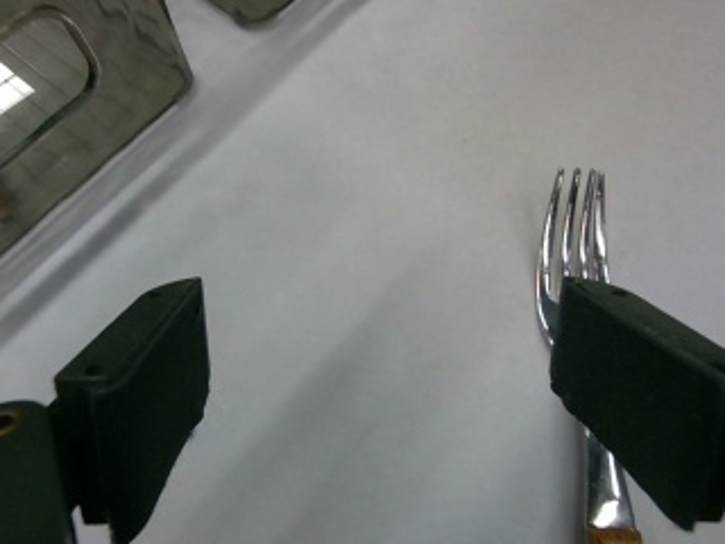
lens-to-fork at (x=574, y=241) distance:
7 in
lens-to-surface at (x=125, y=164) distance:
7 in
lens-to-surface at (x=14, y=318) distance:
6 in
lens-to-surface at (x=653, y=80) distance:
8 in
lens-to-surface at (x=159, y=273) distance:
6 in
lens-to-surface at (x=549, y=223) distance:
7 in
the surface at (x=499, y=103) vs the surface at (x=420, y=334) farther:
the surface at (x=499, y=103)
